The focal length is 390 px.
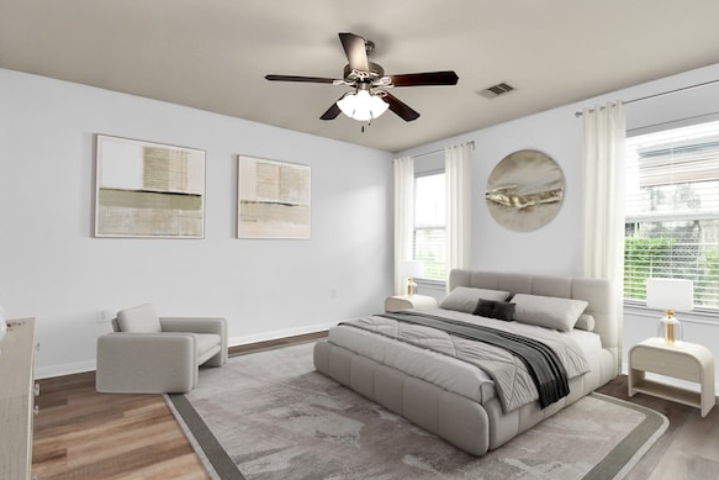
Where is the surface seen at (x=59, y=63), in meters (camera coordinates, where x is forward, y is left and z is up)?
(3.39, 2.59, 1.53)

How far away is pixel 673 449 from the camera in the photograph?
2.41m

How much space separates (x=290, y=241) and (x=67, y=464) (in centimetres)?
337

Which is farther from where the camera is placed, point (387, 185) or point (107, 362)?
point (387, 185)

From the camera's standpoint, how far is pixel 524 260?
183 inches

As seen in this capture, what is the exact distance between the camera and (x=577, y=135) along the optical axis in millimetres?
4138

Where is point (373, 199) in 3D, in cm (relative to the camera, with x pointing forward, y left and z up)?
(624, -23, 66)

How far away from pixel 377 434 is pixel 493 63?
3.06m

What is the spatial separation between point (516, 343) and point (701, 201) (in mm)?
2187

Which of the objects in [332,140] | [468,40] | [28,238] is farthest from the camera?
[332,140]

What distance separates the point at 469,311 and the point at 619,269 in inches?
59.4

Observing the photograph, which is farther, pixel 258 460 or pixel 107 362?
pixel 107 362

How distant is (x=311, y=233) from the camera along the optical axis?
5.50 meters

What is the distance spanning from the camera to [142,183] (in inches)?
164

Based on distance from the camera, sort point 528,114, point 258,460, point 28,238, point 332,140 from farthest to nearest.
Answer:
1. point 332,140
2. point 528,114
3. point 28,238
4. point 258,460

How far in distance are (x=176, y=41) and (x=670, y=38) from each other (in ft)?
12.2

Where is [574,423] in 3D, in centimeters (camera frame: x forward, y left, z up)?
(274, -153, -131)

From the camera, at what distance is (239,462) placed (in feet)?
7.52

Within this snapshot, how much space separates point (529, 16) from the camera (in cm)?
257

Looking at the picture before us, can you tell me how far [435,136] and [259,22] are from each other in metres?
3.32

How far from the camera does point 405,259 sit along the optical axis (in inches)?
239

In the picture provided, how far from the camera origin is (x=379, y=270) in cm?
632

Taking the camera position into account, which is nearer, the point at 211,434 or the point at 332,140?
the point at 211,434
